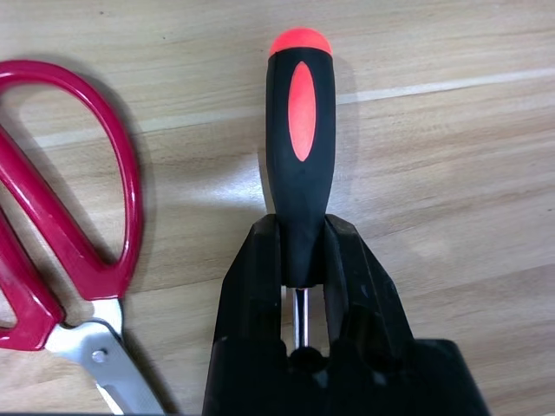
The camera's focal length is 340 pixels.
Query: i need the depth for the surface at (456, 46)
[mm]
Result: 137 mm
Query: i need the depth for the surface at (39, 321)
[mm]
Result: 108 mm
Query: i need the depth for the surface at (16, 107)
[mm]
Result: 116 mm
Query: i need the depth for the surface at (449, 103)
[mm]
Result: 134 mm
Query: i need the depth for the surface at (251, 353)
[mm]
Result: 60 mm
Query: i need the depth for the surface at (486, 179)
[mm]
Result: 133 mm
